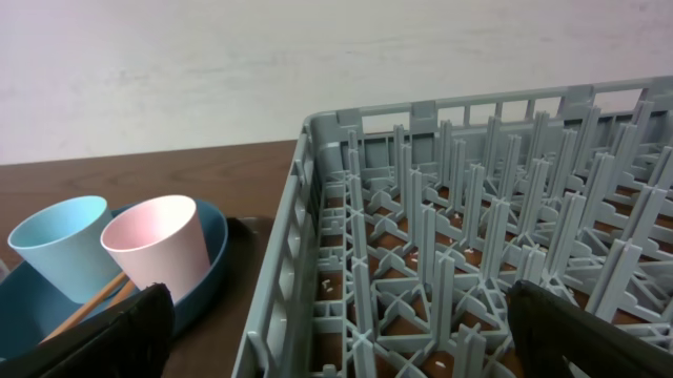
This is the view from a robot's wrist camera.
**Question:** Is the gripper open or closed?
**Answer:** The gripper is open, with its two dark fingers far apart.

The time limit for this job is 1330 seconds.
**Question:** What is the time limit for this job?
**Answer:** The time limit is 1330 seconds.

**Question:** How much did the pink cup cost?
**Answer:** The photo can't show what the pink cup cost, so I can't tell.

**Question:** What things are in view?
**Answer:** Rack, two cups, blue container, wooden sticks, table, wall, gripper fingers

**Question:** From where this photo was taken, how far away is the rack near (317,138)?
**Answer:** approximately 0.435 m

